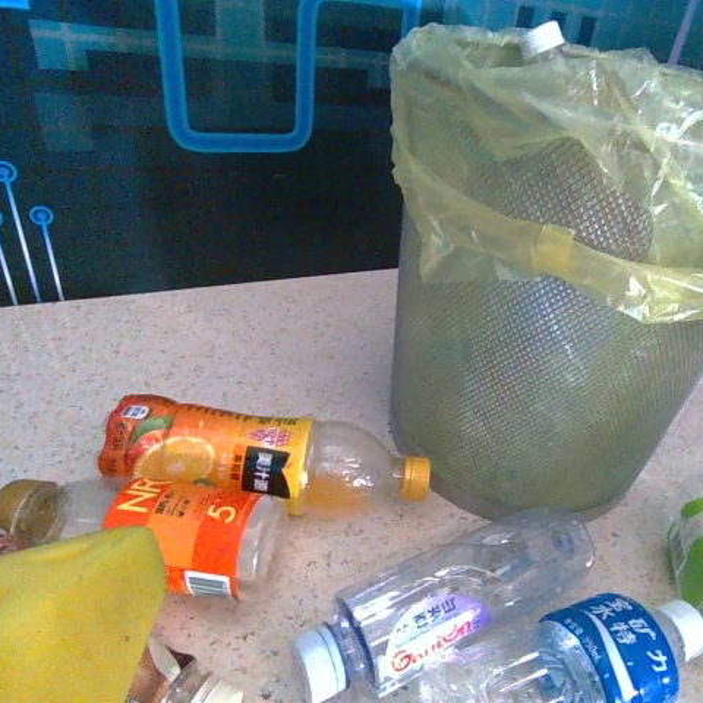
In image terms, is the needed movement of the juice bottle at (327,467) to the left or to the right to align it with the gripper?
Answer:
Right.
Given that the orange-label bottle at (196,523) won't move, must the juice bottle at (327,467) go left or right to reach it?
Answer:
Left.
